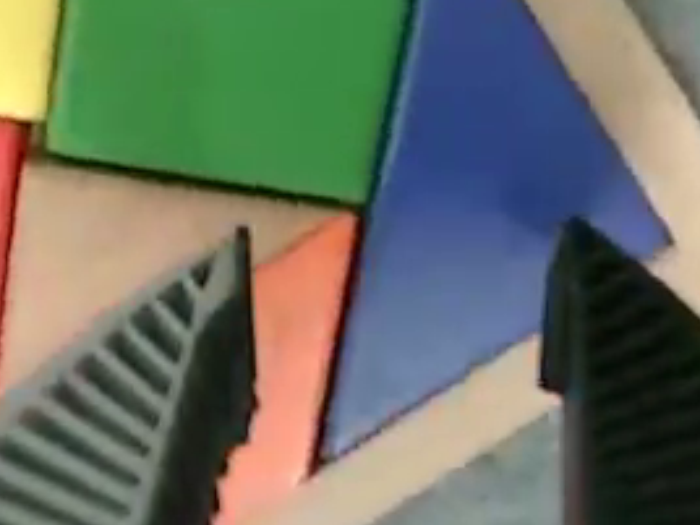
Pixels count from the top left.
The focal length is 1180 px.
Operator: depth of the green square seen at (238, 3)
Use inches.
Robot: 5.2 in
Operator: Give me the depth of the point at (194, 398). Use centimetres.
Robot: 10.6 cm
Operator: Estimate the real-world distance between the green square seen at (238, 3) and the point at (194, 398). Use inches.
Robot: 1.9 in
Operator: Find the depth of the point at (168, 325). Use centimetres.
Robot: 11.3 cm
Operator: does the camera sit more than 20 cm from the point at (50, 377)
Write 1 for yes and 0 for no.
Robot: 0
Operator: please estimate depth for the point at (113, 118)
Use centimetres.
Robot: 13.5 cm
